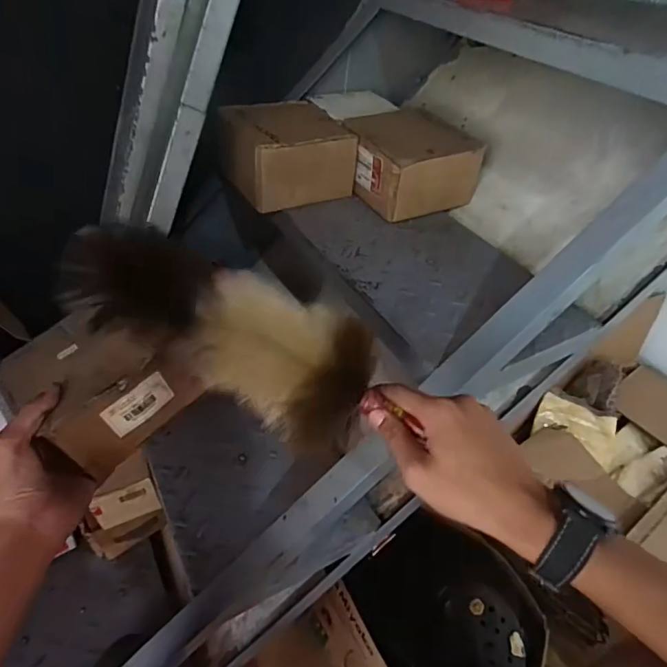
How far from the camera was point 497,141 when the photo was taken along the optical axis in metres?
0.83

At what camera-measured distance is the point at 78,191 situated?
3.534 feet

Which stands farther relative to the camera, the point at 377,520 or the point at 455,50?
the point at 455,50

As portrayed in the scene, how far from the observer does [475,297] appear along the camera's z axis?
610mm

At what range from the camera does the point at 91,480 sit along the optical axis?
1.461 ft

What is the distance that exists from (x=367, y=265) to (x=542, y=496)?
1.326 feet

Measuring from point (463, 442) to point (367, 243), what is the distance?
429 millimetres

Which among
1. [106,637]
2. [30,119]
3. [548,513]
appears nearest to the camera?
[548,513]

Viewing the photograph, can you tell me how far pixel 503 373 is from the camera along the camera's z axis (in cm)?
50.6

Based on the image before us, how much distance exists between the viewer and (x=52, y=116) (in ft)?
3.23

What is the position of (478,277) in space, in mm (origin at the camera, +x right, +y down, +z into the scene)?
(200, -77, 642)

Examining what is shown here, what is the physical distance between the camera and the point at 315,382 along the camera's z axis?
14.49 inches

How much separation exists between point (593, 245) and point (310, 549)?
1.610ft

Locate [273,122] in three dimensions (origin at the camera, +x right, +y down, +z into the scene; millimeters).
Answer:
(-100, -350, 773)

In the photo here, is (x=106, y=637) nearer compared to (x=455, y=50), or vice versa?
(x=106, y=637)

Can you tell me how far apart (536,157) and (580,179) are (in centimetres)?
8.9

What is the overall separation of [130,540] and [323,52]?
94.4 cm

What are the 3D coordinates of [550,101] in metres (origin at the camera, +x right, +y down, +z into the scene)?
(0.361, -0.386, 0.776)

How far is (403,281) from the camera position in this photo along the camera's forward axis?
62.5 centimetres

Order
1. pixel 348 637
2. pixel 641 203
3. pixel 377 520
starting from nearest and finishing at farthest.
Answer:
pixel 641 203 → pixel 377 520 → pixel 348 637

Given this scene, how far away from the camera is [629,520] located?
803 millimetres

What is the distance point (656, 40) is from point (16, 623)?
1344 millimetres

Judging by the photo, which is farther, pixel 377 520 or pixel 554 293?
pixel 377 520
